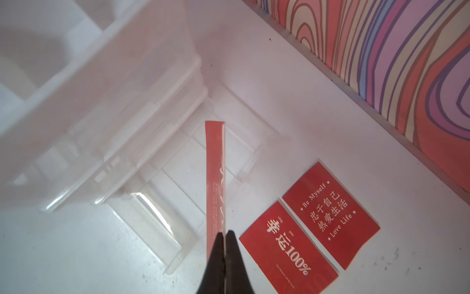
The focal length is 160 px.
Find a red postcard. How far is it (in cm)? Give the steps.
Position in the image: (296, 267)
Edges: (264, 274), (308, 238)
Span in pixels = sqrt((308 - 264)**2 + (274 - 238)**2) = 57 px
Physical span ~ 9.4 cm
Depth = focal length * physical span / span in pixels = 160 * 9.4 / 57 = 26.4 cm
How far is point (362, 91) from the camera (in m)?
0.357
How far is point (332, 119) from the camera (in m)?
0.331
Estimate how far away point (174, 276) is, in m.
0.279
